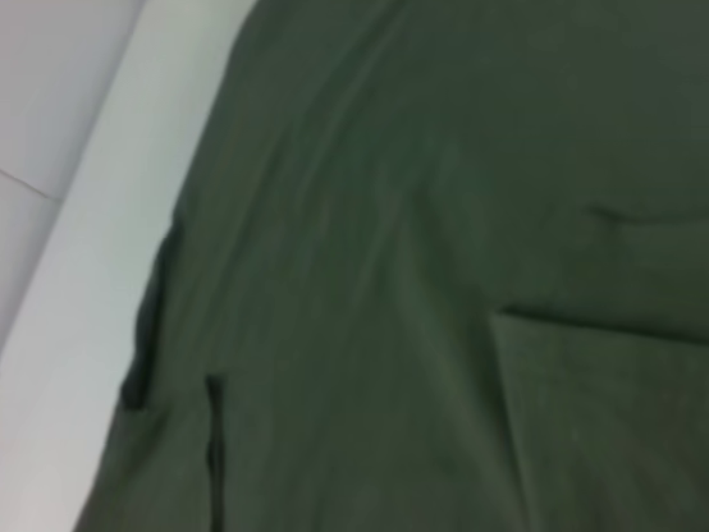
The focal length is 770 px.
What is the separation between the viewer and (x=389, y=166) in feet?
1.416

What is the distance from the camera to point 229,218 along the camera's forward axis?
554mm

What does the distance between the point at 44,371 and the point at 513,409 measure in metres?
0.531

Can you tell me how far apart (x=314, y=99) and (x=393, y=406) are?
0.279 meters

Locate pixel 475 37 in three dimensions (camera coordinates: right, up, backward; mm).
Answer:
(67, 127, -433)

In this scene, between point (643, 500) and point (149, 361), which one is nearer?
point (643, 500)

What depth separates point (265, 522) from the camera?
0.361 meters

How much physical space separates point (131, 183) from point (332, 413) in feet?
1.584

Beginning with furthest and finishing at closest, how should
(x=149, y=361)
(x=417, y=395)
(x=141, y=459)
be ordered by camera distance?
(x=149, y=361), (x=141, y=459), (x=417, y=395)

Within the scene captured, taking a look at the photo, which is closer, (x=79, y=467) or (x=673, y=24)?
(x=673, y=24)

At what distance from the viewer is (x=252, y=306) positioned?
0.468 m

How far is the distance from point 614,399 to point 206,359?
0.280m

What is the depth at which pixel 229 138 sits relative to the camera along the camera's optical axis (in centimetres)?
62.4

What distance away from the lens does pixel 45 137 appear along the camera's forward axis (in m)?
0.947

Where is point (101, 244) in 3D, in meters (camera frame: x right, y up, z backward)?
(-0.243, 0.020, -0.747)

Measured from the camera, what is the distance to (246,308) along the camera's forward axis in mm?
474

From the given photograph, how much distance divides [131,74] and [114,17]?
0.139 metres

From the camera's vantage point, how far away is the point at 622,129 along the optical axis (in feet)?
1.044

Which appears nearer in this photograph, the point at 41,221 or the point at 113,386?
the point at 113,386

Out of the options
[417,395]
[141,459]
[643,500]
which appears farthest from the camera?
[141,459]

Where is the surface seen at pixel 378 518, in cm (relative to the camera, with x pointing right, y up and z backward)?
(0.9, -10.1, -31.0)

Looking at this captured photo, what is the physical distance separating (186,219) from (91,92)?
0.488 meters

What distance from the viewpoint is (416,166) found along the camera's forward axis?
0.413m
